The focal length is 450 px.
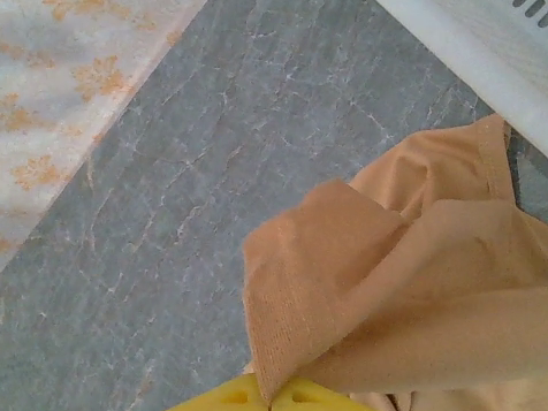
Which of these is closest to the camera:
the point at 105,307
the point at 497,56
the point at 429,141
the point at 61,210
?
the point at 497,56

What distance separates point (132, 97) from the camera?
1.507 feet

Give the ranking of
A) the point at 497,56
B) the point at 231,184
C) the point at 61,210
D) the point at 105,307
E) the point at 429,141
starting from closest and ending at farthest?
the point at 497,56 < the point at 429,141 < the point at 231,184 < the point at 105,307 < the point at 61,210

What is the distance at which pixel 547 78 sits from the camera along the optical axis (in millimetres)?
222

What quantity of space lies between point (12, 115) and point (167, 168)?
15.3 cm

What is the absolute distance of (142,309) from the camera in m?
0.438

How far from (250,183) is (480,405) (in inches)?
8.82

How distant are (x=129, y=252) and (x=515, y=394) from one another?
0.357 m

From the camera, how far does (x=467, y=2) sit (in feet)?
0.838

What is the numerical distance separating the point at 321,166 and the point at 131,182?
218 millimetres

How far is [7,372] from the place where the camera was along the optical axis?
1.944 feet

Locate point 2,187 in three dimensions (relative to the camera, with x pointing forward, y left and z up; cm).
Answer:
(48.9, 29.7, 2.0)

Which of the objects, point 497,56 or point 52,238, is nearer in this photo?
point 497,56

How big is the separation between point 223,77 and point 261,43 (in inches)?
1.77

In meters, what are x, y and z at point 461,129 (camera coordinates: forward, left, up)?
(0.266, -0.110, 0.044)

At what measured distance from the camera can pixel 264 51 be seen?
1.199ft

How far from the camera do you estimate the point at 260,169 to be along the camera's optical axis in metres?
0.362

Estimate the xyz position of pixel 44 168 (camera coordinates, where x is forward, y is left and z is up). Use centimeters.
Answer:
(49.6, 25.4, 4.0)

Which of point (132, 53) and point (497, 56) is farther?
point (132, 53)

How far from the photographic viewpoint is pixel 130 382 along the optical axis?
1.456 ft

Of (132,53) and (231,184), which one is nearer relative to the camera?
(231,184)

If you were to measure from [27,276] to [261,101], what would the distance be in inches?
16.14

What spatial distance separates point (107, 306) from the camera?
470 mm
